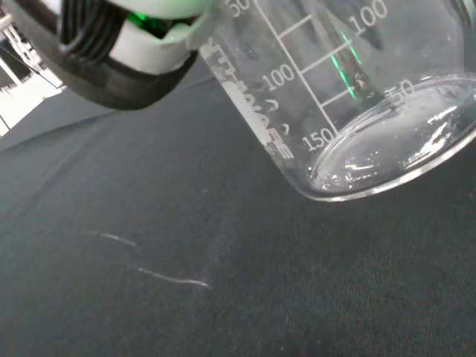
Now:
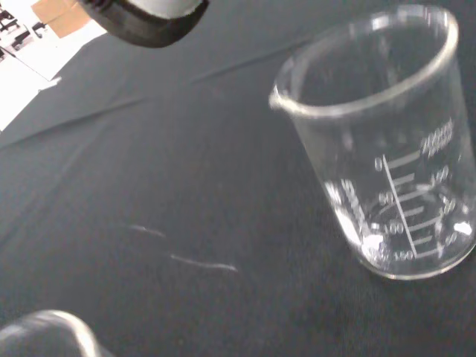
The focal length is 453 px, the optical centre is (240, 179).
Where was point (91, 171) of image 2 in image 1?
[75, 175]
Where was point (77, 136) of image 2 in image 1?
[70, 141]
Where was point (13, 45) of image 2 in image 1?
[40, 65]
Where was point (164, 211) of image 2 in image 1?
[141, 218]
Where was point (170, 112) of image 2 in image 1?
[165, 116]
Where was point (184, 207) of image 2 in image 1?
[162, 213]
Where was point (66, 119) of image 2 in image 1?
[63, 124]
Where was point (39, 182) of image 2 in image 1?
[24, 187]
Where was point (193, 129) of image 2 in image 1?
[185, 132]
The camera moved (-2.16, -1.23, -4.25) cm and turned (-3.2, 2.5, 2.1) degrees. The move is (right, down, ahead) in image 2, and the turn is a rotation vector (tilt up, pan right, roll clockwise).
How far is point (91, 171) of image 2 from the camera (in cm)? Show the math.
Match in image 1: (75, 175)
Lens distortion: small
With the camera's turn undone = (75, 175) rotated by (3.2, -2.5, -2.1) degrees = (51, 156)
Disparity in x = 51 - 91 = -40 px
Pixels from centre = 51 - 240 = -189 px
Depth = (focal length * move right - pixels from centre * move ahead) / disparity = (453 * (-2.16) - (-189) * (-4.25)) / (-40) = (-978.48 - 803.25) / (-40) = -1781.73 / (-40) = 44.5 cm
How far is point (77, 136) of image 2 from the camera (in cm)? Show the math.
Match in image 1: (70, 141)
Lens distortion: small
With the camera's turn undone = (70, 141) rotated by (3.2, -2.5, -2.1) degrees = (44, 121)
Disparity in x = 44 - 77 = -33 px
Pixels from centre = 44 - 240 = -196 px
Depth = (focal length * move right - pixels from centre * move ahead) / disparity = (453 * (-2.16) - (-196) * (-4.25)) / (-33) = (-978.48 - 833) / (-33) = -1811.48 / (-33) = 54.9 cm
